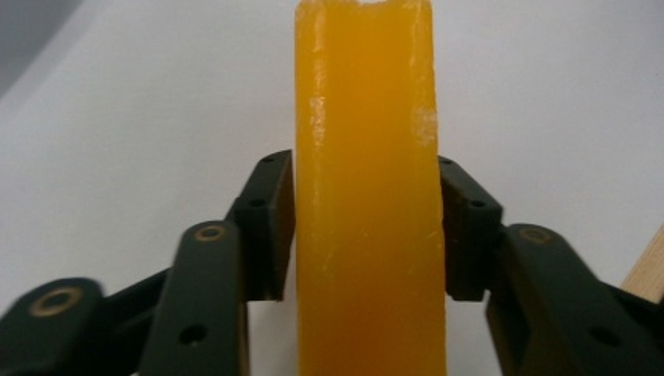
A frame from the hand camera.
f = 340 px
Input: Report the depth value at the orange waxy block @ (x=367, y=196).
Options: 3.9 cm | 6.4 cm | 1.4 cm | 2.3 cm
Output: 6.4 cm
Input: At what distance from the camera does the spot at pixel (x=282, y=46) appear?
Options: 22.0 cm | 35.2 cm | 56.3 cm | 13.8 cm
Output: 13.8 cm
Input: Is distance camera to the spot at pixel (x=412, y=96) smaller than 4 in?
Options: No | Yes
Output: Yes
